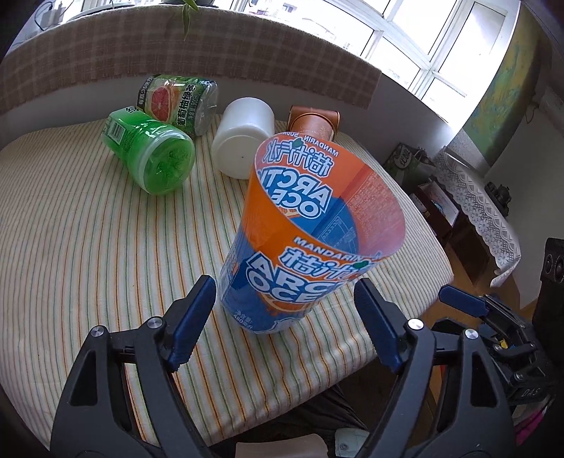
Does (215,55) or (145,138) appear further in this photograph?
(215,55)

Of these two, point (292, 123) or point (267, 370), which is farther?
point (292, 123)

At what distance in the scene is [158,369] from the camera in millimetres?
47

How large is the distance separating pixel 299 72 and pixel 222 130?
287mm

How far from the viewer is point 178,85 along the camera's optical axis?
206 mm

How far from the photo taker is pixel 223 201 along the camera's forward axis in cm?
22.6

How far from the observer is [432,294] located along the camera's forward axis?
25.8 cm

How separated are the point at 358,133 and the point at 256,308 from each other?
626 mm

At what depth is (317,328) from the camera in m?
0.18

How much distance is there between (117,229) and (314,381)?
218 mm

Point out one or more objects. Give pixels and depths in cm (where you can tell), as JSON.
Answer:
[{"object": "green cup", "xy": [152, 155], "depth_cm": 15.3}, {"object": "striped tablecloth", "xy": [88, 246]}, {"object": "grapefruit-label bottle cup", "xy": [179, 102], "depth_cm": 21.0}]

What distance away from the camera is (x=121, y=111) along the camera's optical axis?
17.0 centimetres

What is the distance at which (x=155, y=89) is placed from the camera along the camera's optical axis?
20.1cm

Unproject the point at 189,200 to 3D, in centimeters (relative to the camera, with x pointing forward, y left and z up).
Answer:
(20.8, 9.6, 2.5)

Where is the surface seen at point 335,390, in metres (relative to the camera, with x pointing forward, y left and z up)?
(0.259, -0.082, -0.262)

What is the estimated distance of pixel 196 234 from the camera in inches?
7.46

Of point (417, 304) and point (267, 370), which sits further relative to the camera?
point (417, 304)

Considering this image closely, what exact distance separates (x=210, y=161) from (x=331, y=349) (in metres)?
0.25
